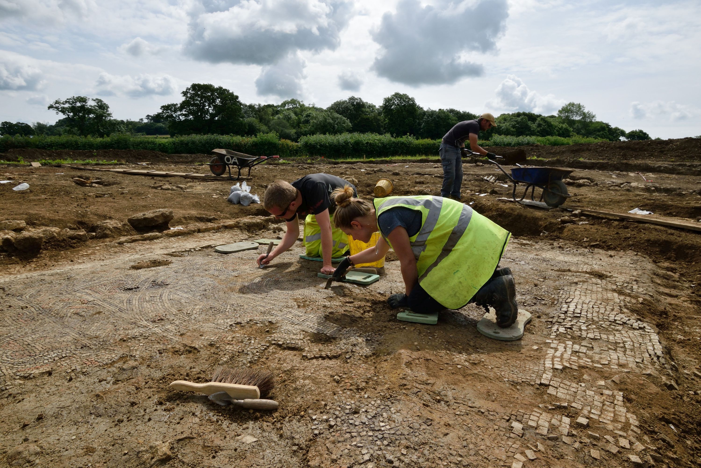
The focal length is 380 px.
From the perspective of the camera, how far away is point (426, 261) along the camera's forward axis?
2758mm

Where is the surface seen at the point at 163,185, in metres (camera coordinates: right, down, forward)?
(-4.17, -1.09, 8.53)

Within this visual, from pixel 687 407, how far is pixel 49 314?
417cm

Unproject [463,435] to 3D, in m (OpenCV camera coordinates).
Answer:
(0.50, 0.90, 1.71)

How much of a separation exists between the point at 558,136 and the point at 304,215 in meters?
48.3

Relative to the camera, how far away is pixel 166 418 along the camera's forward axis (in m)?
1.90

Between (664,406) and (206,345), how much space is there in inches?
103

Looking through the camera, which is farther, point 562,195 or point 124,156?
point 124,156

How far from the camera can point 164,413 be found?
1.92 meters

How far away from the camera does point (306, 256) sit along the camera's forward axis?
178 inches

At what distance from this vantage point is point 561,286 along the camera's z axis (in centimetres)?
356

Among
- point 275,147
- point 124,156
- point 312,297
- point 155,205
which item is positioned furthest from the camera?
point 275,147

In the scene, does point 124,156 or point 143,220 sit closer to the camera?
point 143,220

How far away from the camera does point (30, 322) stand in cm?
280

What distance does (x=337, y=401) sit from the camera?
1.97 m

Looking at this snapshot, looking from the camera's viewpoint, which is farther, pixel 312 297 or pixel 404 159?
pixel 404 159

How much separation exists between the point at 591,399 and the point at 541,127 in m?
55.9

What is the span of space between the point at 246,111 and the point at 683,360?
62.8 metres

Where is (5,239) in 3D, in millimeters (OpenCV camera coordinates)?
(-3934, 60, 4352)

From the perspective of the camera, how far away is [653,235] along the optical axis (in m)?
4.99

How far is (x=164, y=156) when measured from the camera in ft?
60.3

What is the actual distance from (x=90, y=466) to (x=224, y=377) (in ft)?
2.19

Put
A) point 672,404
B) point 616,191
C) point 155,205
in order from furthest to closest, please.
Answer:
point 616,191 → point 155,205 → point 672,404
